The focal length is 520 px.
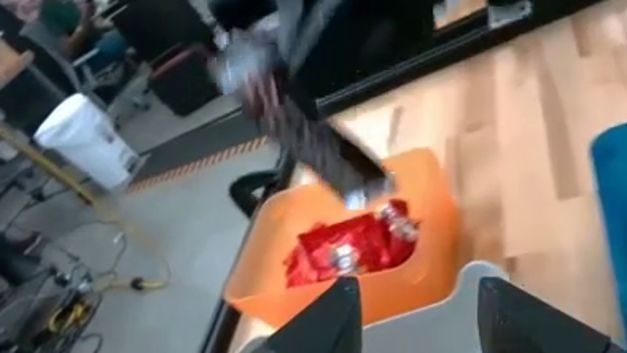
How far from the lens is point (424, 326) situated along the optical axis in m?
0.319

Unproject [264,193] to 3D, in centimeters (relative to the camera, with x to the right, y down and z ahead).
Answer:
(-5.7, 2.1, 64.5)

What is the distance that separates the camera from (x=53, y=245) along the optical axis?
376.1cm

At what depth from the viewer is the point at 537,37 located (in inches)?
22.30

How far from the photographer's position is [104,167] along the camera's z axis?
402.7 cm

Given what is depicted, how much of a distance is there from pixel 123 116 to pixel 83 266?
2.649m

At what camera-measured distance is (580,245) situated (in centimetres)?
34.2

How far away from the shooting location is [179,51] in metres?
4.426

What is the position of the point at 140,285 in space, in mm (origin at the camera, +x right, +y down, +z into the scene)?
(-882, 567, 2749)

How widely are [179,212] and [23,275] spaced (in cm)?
110.7

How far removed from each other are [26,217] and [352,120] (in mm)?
4933

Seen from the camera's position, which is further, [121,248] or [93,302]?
[121,248]

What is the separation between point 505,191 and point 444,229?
75 millimetres

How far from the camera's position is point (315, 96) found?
21.4 centimetres

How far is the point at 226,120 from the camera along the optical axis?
12.598ft

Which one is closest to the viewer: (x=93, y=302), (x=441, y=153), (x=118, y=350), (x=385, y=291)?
(x=385, y=291)

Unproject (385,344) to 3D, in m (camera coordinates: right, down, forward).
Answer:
(0.048, 0.112, 0.334)

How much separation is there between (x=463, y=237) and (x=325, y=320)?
0.357 metres

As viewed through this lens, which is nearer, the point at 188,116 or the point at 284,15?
the point at 284,15

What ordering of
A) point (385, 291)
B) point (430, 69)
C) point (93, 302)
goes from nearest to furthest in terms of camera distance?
point (385, 291), point (430, 69), point (93, 302)

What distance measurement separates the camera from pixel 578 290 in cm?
31.8

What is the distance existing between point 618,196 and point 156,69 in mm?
4369

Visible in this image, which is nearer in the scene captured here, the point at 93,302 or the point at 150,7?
the point at 93,302
